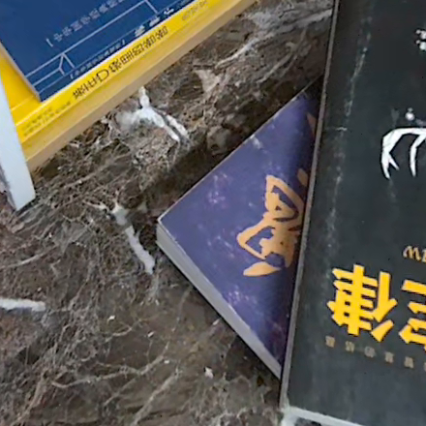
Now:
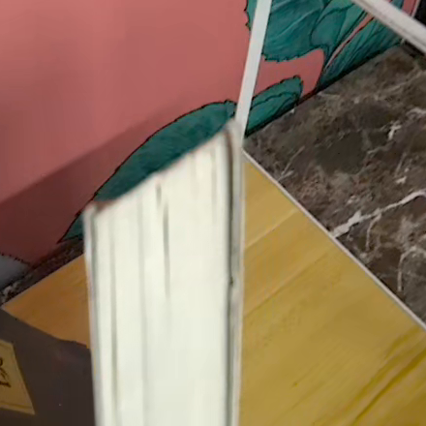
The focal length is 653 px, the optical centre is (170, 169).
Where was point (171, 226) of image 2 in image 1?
moved
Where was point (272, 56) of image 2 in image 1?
out of view
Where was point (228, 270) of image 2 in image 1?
moved
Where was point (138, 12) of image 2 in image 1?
out of view
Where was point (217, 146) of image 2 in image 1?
moved
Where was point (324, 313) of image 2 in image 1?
out of view
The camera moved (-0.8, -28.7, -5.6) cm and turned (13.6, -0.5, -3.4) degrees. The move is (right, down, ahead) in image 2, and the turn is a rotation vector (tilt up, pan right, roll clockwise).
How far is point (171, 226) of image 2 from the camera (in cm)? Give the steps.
Same point in image 1: it moved, so can't triangulate
Depth ≈ 7.2 cm
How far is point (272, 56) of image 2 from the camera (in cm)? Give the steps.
Same point in image 1: out of view, so can't triangulate
Depth ≈ 70.9 cm
